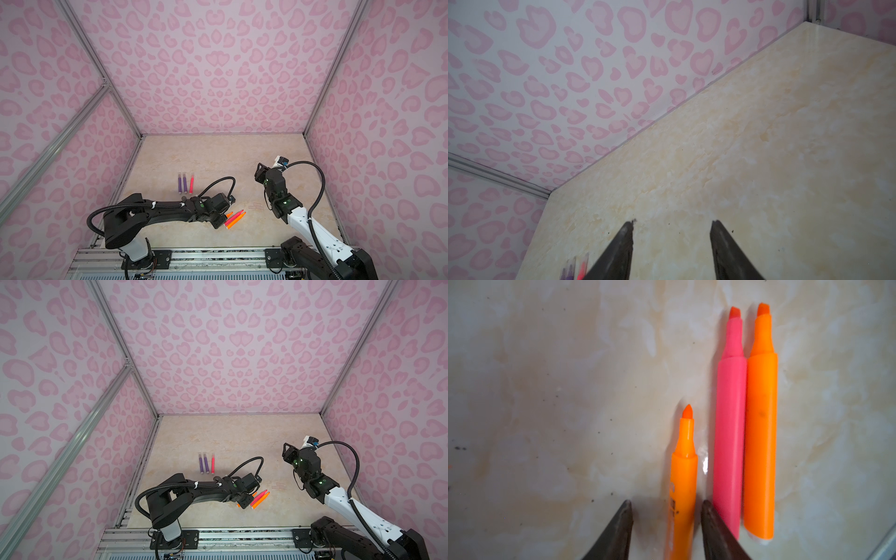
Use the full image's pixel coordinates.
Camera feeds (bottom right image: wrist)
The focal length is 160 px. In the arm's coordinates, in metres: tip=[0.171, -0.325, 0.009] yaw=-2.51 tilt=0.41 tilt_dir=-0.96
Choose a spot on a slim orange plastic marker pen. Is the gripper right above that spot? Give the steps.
Slim orange plastic marker pen: pixel (684, 474)
Where the gripper would land: (665, 510)
Error right in the image ≈ 0.011 m
Error up in the image ≈ 0.025 m
Image right, in the arm's axes = (cos(yaw), sin(yaw)) = (cos(-2.51), sin(-2.51)) = (-0.807, -0.590)
Image up, in the arm's axes = (-sin(yaw), cos(yaw)) = (0.590, -0.807)
Move = error right * image right + error up * image up = 0.011 * (-0.807, -0.590) + 0.025 * (0.590, -0.807) = (0.006, -0.027) m
Goal = tip + move = (0.171, -0.325) + (0.006, -0.027) = (0.177, -0.352) m
Length of the move = sqrt(0.006^2 + (-0.027)^2) = 0.028 m
Lined up (within 0.02 m)? 0.028 >= 0.02, so no
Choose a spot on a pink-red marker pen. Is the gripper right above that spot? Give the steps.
Pink-red marker pen: pixel (729, 438)
Where the gripper would land: (665, 510)
Error right in the image ≈ 0.036 m
Error up in the image ≈ 0.042 m
Image right, in the arm's axes = (cos(yaw), sin(yaw)) = (cos(-2.51), sin(-2.51)) = (-0.807, -0.590)
Image up, in the arm's axes = (-sin(yaw), cos(yaw)) = (0.590, -0.807)
Move = error right * image right + error up * image up = 0.036 * (-0.807, -0.590) + 0.042 * (0.590, -0.807) = (-0.004, -0.055) m
Goal = tip + move = (0.171, -0.325) + (-0.004, -0.055) = (0.167, -0.380) m
Length of the move = sqrt((-0.004)^2 + (-0.055)^2) = 0.055 m
Lined up (within 0.02 m)? 0.055 >= 0.02, so no
